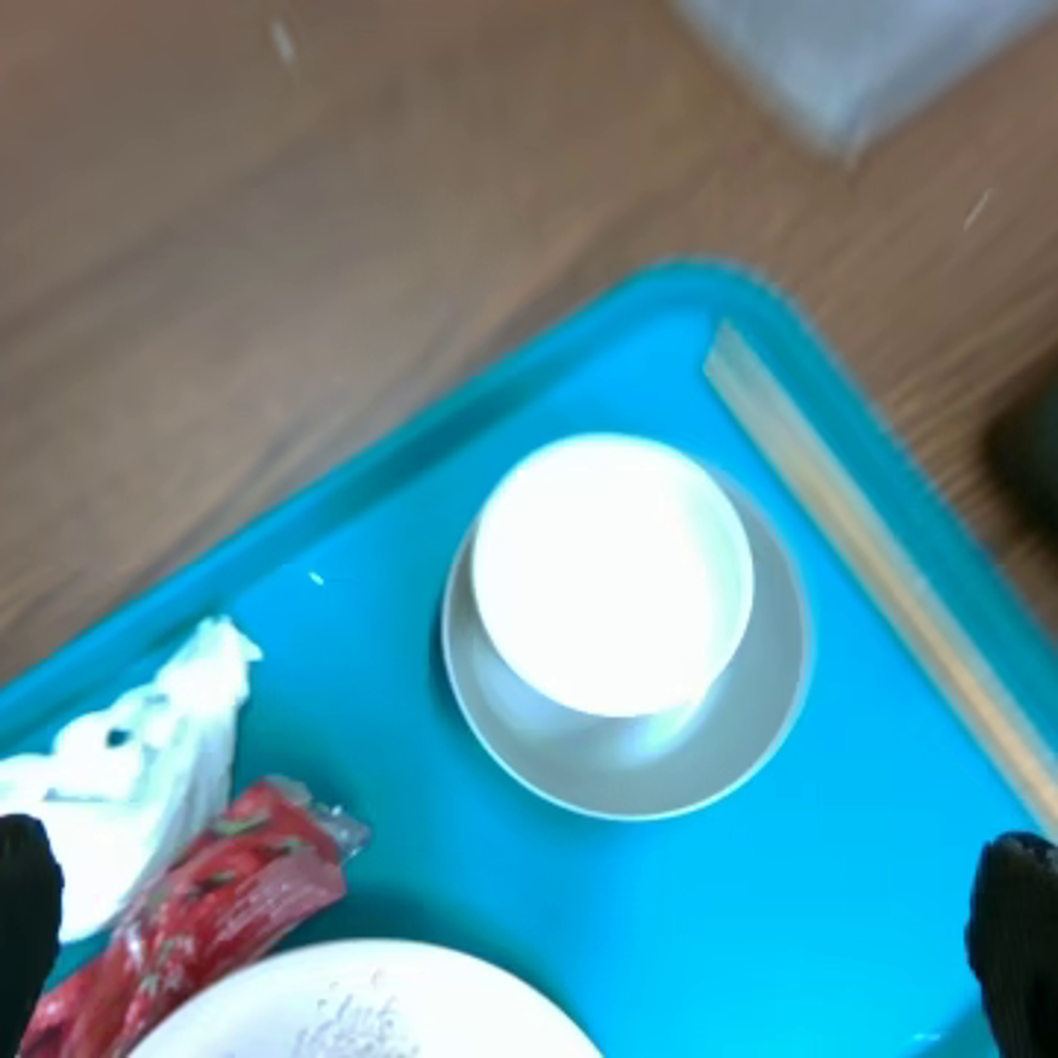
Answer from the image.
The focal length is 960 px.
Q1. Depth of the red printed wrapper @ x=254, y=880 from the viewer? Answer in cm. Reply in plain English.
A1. The red printed wrapper @ x=254, y=880 appears at a camera distance of 29.5 cm.

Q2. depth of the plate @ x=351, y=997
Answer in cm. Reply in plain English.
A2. Along the camera's viewing axis, the plate @ x=351, y=997 is 30.5 cm out.

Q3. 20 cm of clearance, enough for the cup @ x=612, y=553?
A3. yes

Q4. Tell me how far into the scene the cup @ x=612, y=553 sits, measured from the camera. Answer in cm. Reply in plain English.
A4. In this image, the depth of the cup @ x=612, y=553 is roughly 26.3 cm.

